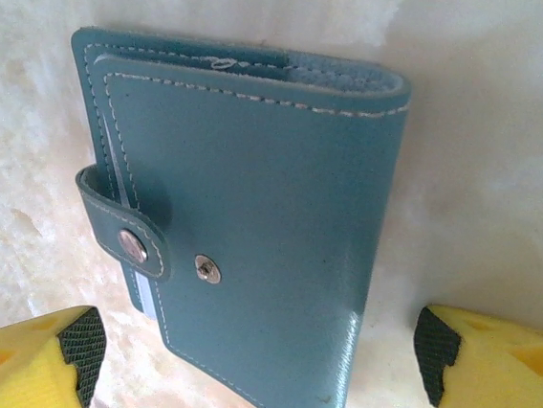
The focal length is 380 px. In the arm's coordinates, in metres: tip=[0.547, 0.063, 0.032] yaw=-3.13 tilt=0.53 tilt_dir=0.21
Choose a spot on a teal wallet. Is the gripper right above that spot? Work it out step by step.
Teal wallet: at (249, 237)
Spot straight below the gripper: (267, 314)
Offset right in the image: about -0.005 m
Offset up in the image: about 0.023 m
Image right, in the arm's axes = (cos(yaw), sin(yaw)) = (cos(-3.13), sin(-3.13)) = (-1.000, -0.012)
Image up, in the arm's axes = (-sin(yaw), cos(yaw)) = (0.012, -1.000)
Move = offset right * image right + offset up * image up = -0.005 * (-1.000, -0.012) + 0.023 * (0.012, -1.000) = (0.005, -0.023) m
Goal = tip + move = (0.547, 0.063) + (0.005, -0.023) = (0.552, 0.040) m
Distance to move = sqrt(0.005^2 + (-0.023)^2) = 0.024 m
Lined up (within 0.02 m)? 0.024 >= 0.02, so no
